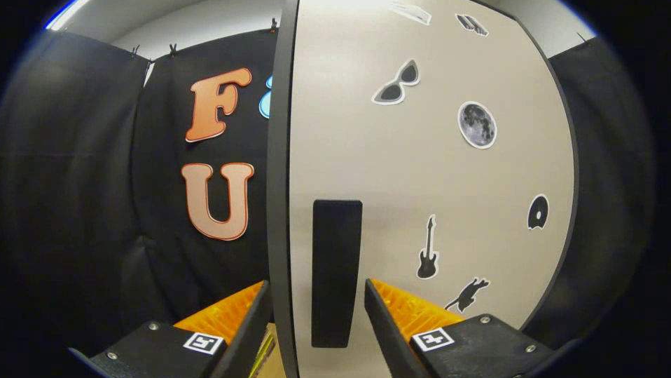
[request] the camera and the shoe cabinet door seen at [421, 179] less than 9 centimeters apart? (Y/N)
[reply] N
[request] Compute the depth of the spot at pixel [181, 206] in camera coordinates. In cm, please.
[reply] 71.7 centimeters
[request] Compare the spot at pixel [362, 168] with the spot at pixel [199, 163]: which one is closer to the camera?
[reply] The spot at pixel [362, 168]
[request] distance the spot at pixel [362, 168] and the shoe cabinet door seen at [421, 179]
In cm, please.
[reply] 4.7 centimeters
